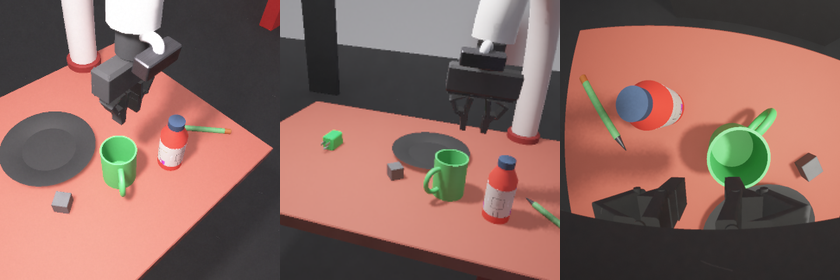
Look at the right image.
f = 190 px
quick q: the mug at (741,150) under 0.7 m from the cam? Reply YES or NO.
YES
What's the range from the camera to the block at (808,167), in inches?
About 9.3 in
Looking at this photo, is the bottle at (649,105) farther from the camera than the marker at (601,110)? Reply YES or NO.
NO
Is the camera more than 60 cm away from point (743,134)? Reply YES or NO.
NO
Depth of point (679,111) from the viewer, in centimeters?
About 23.7 cm
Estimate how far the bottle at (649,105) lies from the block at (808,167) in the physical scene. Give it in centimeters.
About 22.1 cm
